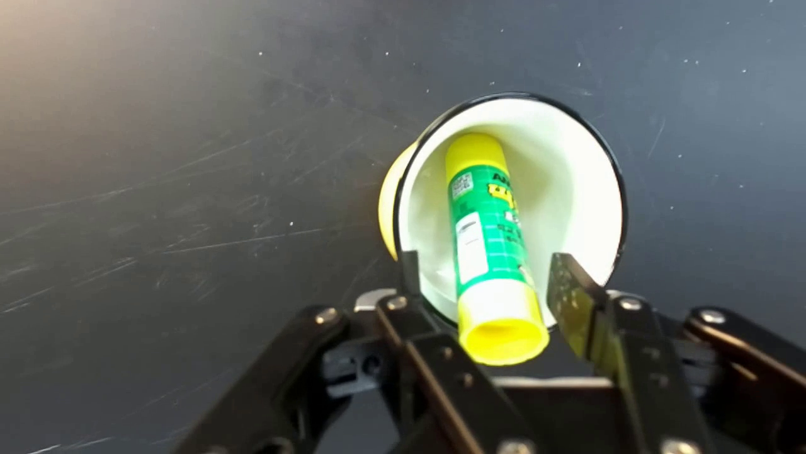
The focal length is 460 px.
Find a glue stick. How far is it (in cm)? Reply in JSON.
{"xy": [502, 328], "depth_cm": 15.2}
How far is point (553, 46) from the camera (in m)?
0.263
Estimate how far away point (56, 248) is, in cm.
22.8
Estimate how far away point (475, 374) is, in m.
0.090
